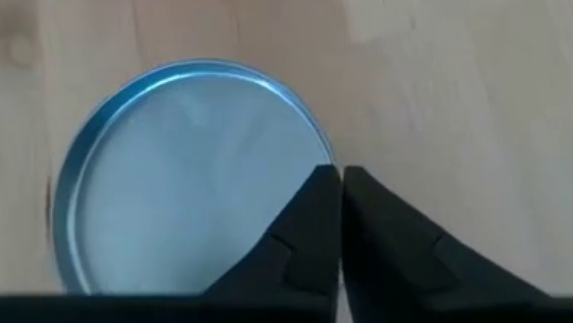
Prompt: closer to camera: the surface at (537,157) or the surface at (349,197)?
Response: The surface at (349,197)

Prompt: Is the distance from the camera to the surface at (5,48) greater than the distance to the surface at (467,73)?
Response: Yes

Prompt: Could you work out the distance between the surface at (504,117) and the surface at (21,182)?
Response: 8.1 inches

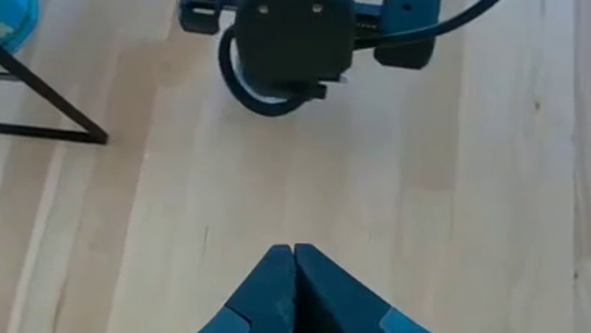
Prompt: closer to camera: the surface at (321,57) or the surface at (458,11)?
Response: The surface at (321,57)

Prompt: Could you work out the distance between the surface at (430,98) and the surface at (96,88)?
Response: 12.6 inches

